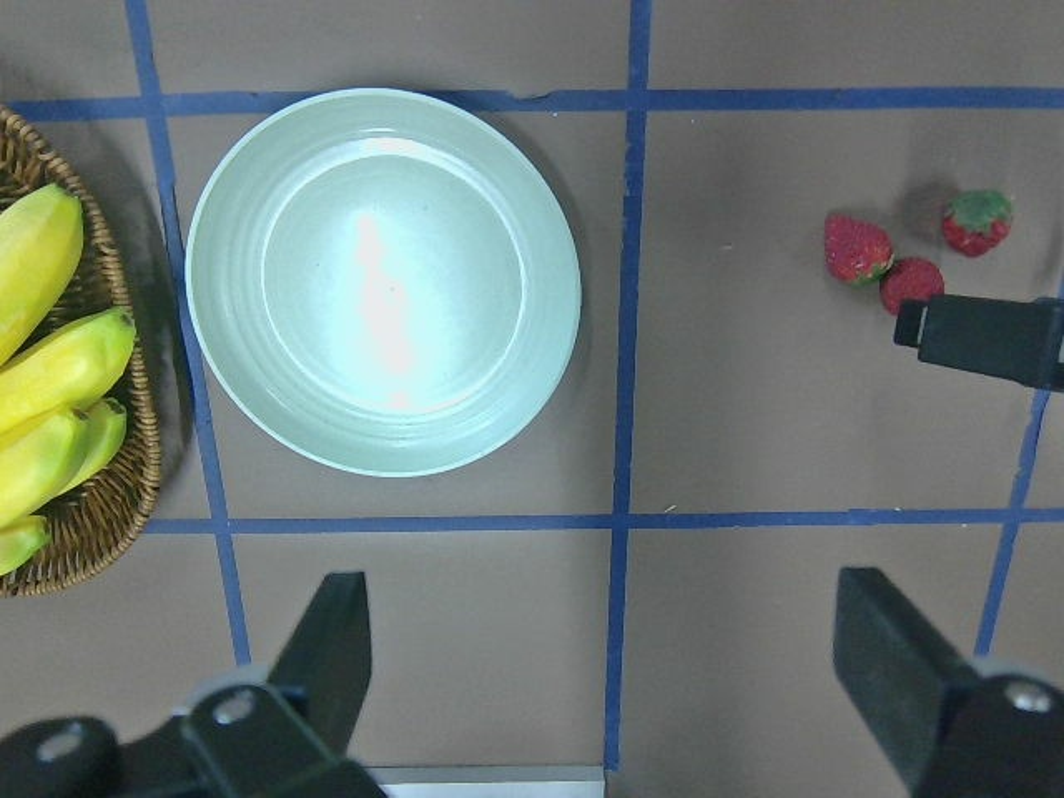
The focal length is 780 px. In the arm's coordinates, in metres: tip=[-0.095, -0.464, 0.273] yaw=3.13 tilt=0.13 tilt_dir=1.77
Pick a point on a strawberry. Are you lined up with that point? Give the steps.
Strawberry: pixel (976, 220)
Spot straight below the gripper: (563, 306)
Offset right in the image: about 0.204 m
Offset up in the image: about 0.040 m
Image right, in the arm's axes = (cos(yaw), sin(yaw)) = (cos(3.13), sin(3.13)) = (-1.000, 0.012)
Image up, in the arm's axes = (-sin(yaw), cos(yaw)) = (-0.012, -1.000)
Move = offset right * image right + offset up * image up = 0.204 * (-1.000, 0.012) + 0.040 * (-0.012, -1.000) = (-0.204, -0.038) m
Target = tip + move = (-0.095, -0.464) + (-0.204, -0.038) = (-0.299, -0.502) m
Distance to move = sqrt((-0.204)^2 + (-0.038)^2) = 0.208 m
Lined up (within 0.02 m)? 0.208 >= 0.02, so no
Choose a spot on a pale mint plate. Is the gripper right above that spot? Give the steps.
Pale mint plate: pixel (383, 275)
Spot straight below the gripper: (563, 306)
Offset right in the image: about -0.093 m
Offset up in the image: about 0.016 m
Image right, in the arm's axes = (cos(yaw), sin(yaw)) = (cos(3.13), sin(3.13)) = (-1.000, 0.012)
Image up, in the arm's axes = (-sin(yaw), cos(yaw)) = (-0.012, -1.000)
Move = offset right * image right + offset up * image up = -0.093 * (-1.000, 0.012) + 0.016 * (-0.012, -1.000) = (0.093, -0.017) m
Target = tip + move = (-0.095, -0.464) + (0.093, -0.017) = (-0.002, -0.481) m
Distance to move = sqrt(0.093^2 + (-0.017)^2) = 0.095 m
Lined up (within 0.02 m)? 0.095 >= 0.02, so no
